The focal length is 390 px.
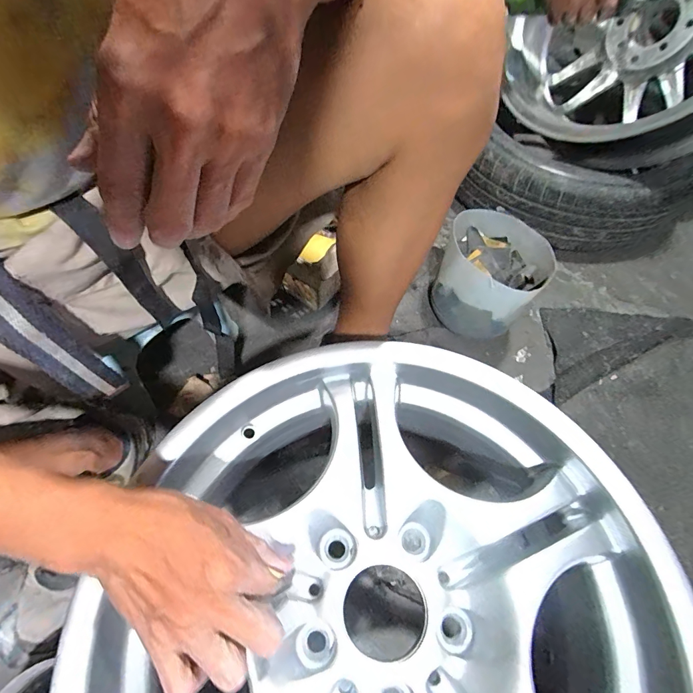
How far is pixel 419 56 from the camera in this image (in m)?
0.238

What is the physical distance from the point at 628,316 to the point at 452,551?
65.3cm

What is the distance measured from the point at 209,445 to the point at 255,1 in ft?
1.158

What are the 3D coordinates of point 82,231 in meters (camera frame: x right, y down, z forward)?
(-0.202, -0.088, 0.297)

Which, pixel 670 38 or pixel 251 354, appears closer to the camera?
pixel 251 354

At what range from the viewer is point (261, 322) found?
0.697m

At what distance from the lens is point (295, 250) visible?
56.3 cm

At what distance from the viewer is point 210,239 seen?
368 mm

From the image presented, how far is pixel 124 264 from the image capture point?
33.1cm

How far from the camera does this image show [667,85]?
81.1cm

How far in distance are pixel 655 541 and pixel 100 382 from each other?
0.526 m

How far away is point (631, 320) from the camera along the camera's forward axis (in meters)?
0.737

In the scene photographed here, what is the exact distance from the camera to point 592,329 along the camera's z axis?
2.375 feet

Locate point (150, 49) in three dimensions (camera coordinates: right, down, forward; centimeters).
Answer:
(-7.3, -11.0, 14.5)

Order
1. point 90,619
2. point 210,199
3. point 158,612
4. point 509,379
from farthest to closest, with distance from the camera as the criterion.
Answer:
point 509,379 > point 90,619 > point 158,612 > point 210,199

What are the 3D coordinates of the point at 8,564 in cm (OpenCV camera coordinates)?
(-43.0, 27.8, 49.6)

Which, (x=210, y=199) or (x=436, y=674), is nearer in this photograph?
(x=210, y=199)

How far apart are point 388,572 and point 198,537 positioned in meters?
0.301

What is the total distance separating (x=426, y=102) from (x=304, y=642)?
0.416m

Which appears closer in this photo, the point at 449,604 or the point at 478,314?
the point at 449,604

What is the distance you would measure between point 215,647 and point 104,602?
0.115 meters

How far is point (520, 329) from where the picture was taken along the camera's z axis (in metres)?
0.694

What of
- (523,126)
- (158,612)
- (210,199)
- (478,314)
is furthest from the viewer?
(523,126)
